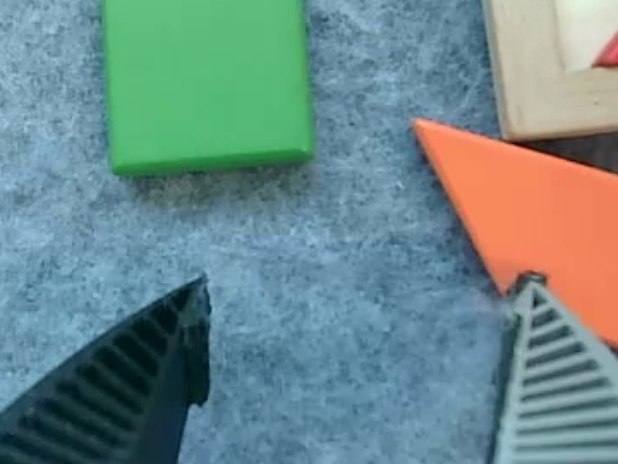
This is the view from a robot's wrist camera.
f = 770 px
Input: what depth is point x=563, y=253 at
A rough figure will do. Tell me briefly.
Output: In camera coordinates, point x=563, y=253 has a depth of 0.12 m.
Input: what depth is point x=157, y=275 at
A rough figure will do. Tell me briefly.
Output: In camera coordinates, point x=157, y=275 has a depth of 0.14 m.
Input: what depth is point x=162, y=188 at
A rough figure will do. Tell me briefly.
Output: In camera coordinates, point x=162, y=188 has a depth of 0.14 m.
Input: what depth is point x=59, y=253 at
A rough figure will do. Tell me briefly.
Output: In camera coordinates, point x=59, y=253 has a depth of 0.14 m.
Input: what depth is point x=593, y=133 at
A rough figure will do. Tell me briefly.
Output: In camera coordinates, point x=593, y=133 has a depth of 0.12 m.
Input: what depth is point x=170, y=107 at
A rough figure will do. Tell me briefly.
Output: In camera coordinates, point x=170, y=107 has a depth of 0.13 m.
